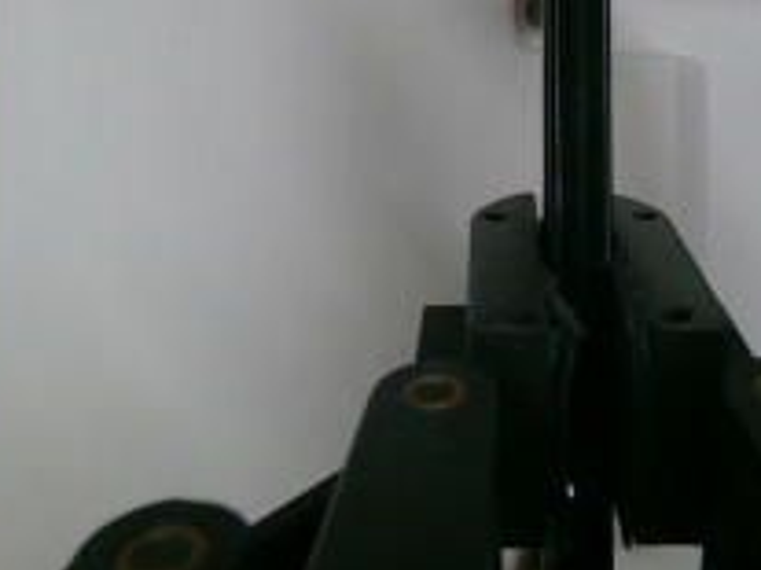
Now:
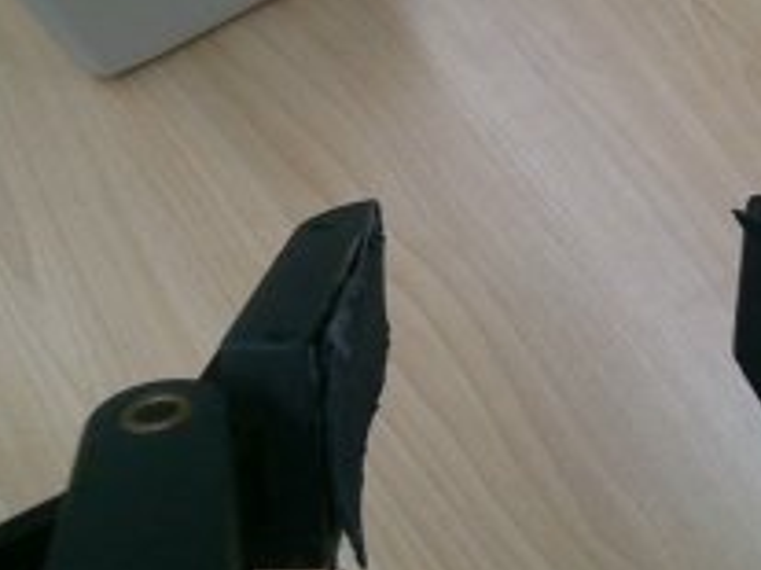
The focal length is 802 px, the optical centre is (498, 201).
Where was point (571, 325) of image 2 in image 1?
hidden
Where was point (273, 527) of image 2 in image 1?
on the gripper
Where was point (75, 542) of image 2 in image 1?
on the gripper
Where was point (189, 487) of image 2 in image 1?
on the gripper
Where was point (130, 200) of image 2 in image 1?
out of view
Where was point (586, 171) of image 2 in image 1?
out of view
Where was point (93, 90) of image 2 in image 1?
out of view
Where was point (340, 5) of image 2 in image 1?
out of view
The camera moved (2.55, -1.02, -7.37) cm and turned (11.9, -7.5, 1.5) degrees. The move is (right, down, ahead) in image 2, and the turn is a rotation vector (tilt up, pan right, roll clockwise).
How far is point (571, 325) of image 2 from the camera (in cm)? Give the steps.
Same point in image 1: hidden, so can't triangulate
Depth by eye ≈ 30.1 cm
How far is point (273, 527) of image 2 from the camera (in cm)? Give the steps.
Same point in image 1: it moves with the camera, so can't triangulate
Depth by eye ≈ 7.2 cm
